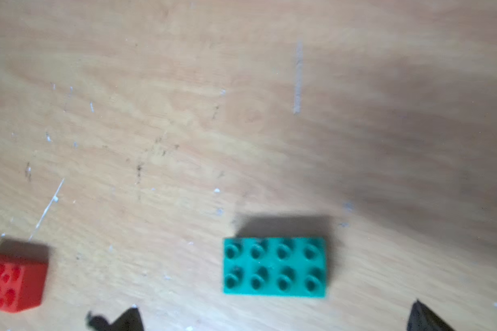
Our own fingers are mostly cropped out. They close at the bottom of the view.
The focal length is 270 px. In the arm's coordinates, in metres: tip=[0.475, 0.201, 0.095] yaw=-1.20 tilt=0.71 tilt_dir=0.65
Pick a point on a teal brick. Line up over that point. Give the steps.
Teal brick: at (274, 266)
Spot straight below the gripper: (295, 286)
Gap right in the image ≈ -0.012 m
Gap up in the image ≈ 0.010 m
Image right, in the arm's axes = (cos(yaw), sin(yaw)) = (cos(-1.20), sin(-1.20)) = (0.362, -0.932)
Image up, in the arm's axes = (-sin(yaw), cos(yaw)) = (0.932, 0.362)
Move = gap right · image right + gap up · image up = -0.012 · (0.362, -0.932) + 0.010 · (0.932, 0.362) = (0.005, 0.015) m
New position = tip + move = (0.475, 0.201) + (0.005, 0.015) = (0.480, 0.216) m
Length of the move = √(0.005² + 0.015²) = 0.016 m
Lined up before the move (within 0.02 m)? 0.016 < 0.02, so yes
